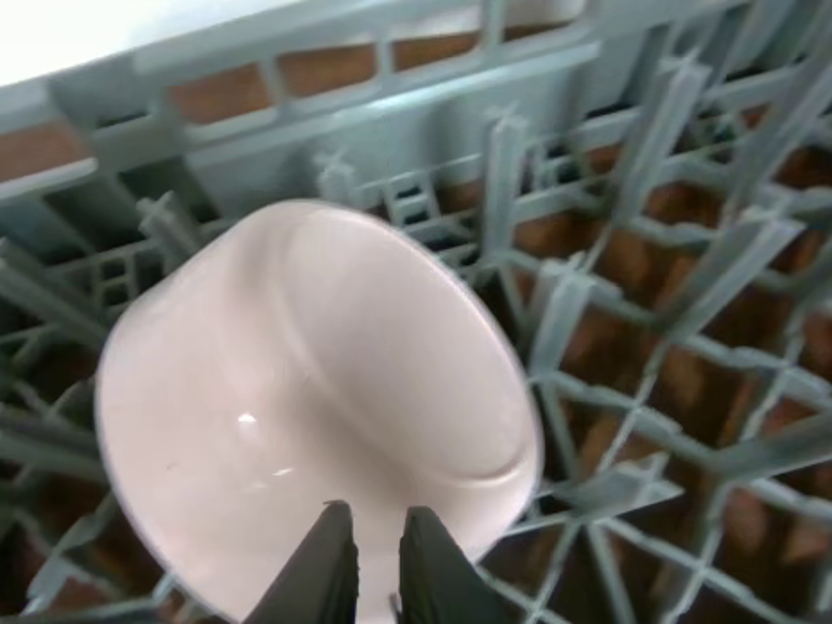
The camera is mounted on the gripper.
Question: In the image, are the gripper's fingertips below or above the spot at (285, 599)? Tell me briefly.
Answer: In the image, the gripper's fingertips are above the spot at (285, 599).

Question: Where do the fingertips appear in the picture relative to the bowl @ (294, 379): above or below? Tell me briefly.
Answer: In the picture, the fingertips are below the bowl @ (294, 379).

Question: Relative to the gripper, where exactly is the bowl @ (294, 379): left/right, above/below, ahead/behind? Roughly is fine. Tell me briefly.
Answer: Go 0.02 m to the left, 0.00 m up and 0.05 m forward.

